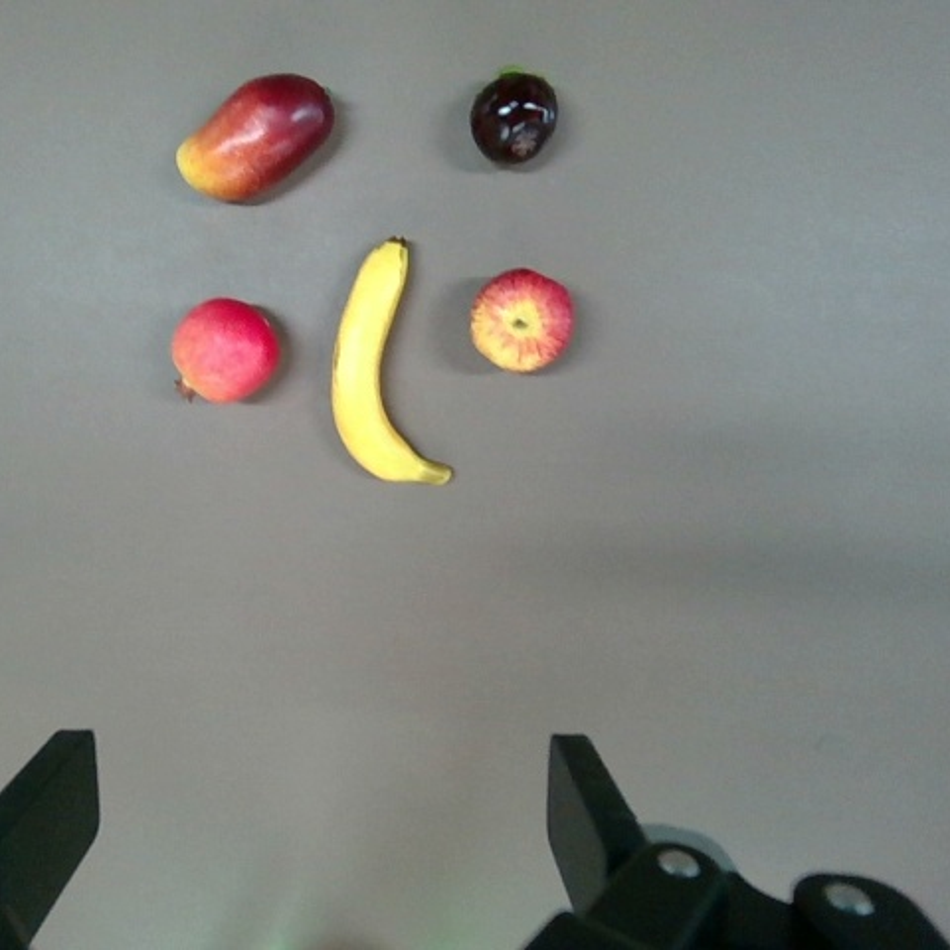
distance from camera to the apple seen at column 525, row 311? 536 mm.
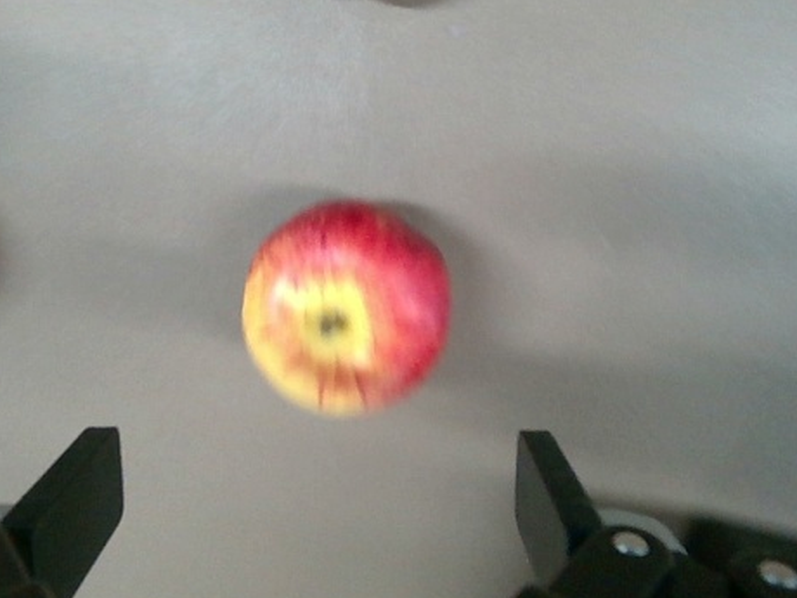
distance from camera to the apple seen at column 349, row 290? 215 mm.
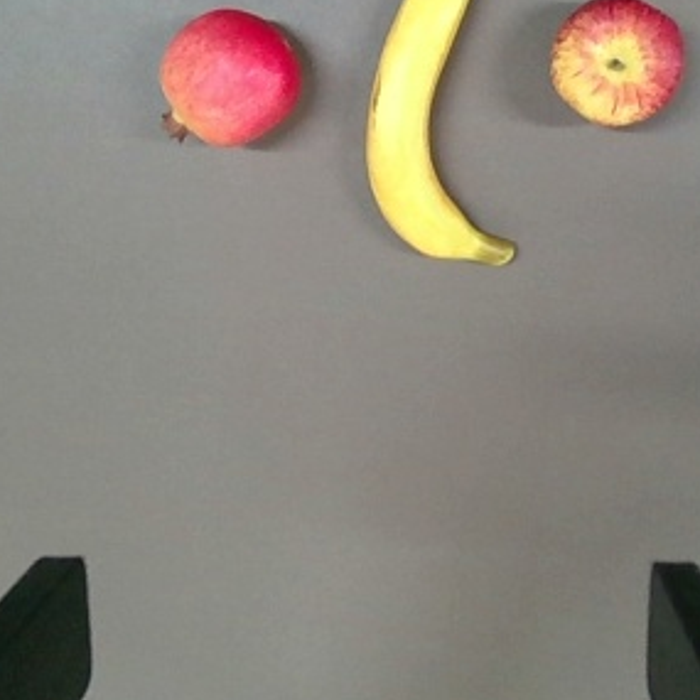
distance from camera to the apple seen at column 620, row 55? 519 mm.
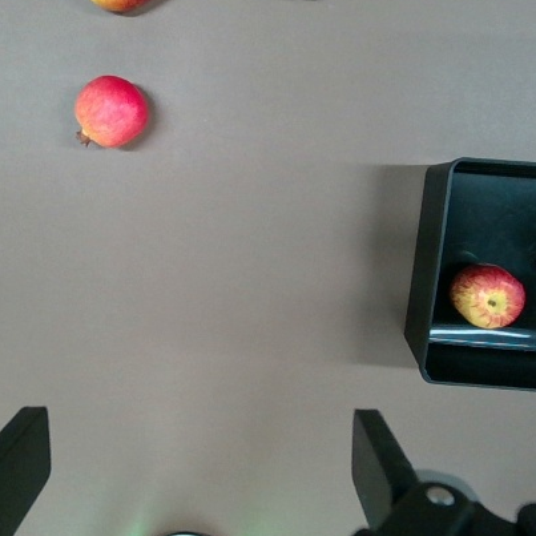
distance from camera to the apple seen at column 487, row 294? 572 mm.
